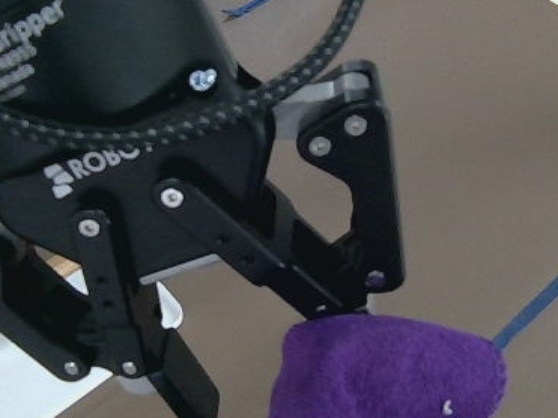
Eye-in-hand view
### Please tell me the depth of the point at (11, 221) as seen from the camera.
around 0.159 meters

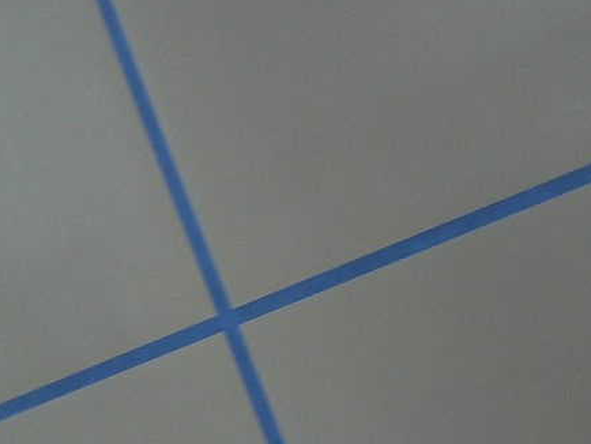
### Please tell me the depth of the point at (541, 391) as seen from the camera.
around 0.333 meters

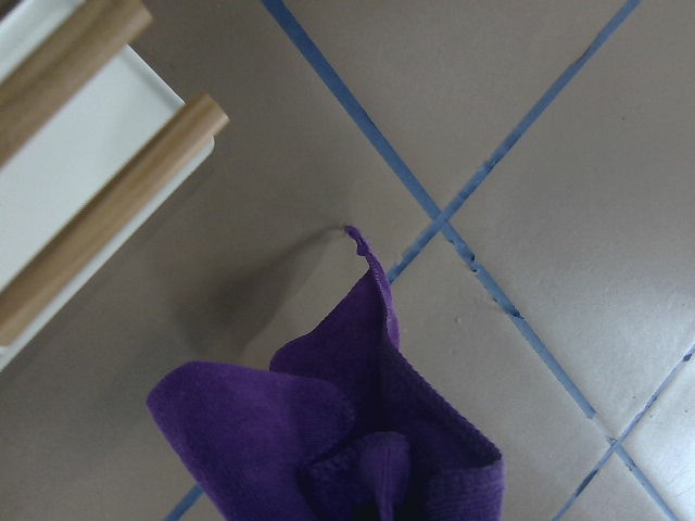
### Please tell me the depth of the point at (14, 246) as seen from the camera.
around 0.269 meters

